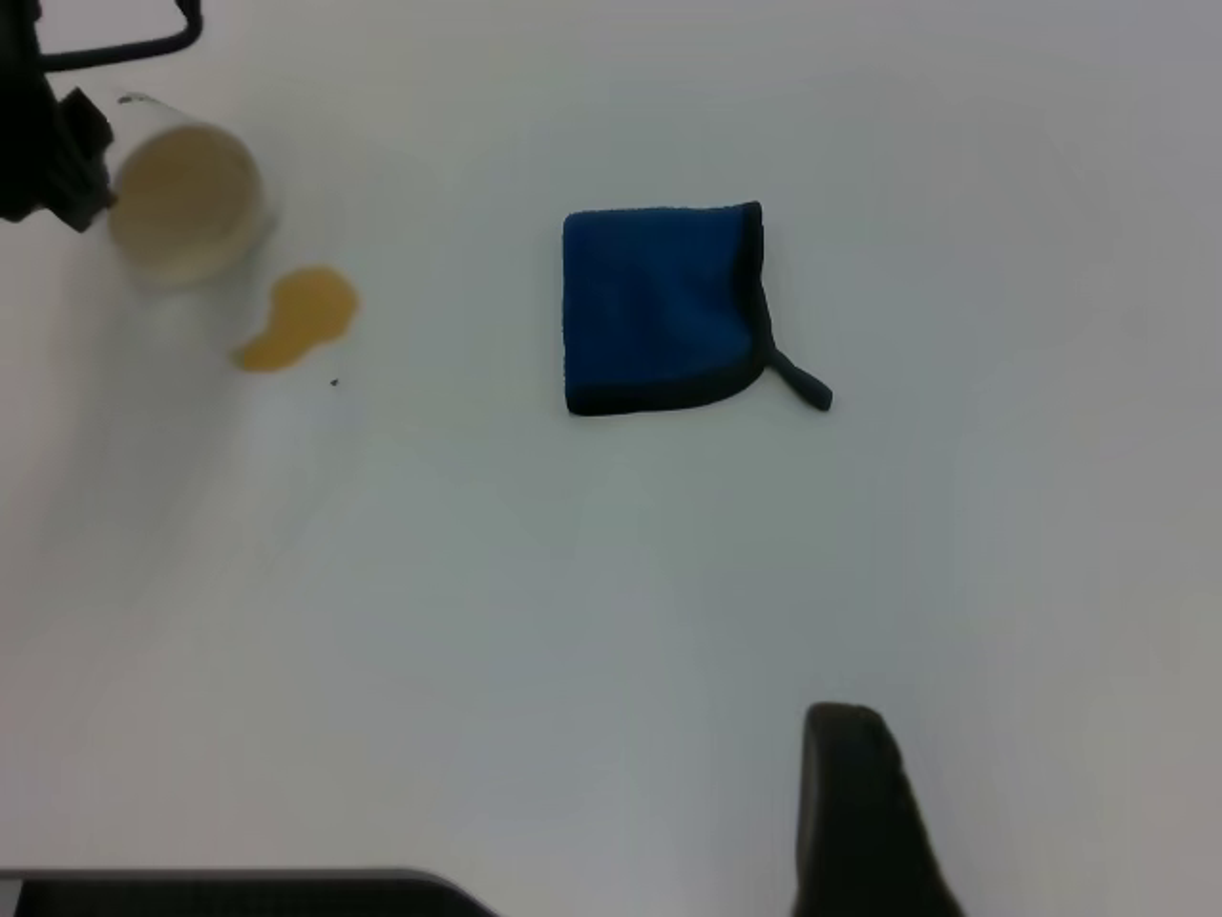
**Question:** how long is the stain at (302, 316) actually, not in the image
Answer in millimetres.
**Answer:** About 68 mm.

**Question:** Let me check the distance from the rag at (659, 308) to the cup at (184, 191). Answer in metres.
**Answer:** approx 0.266 m

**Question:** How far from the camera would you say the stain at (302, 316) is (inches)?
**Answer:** It's roughly 24.4 in from the lens.

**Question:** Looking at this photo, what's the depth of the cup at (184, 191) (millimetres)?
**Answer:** I'd say 632 mm.

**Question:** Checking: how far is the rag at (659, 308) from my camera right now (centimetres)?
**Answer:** Approximately 59.6 cm.

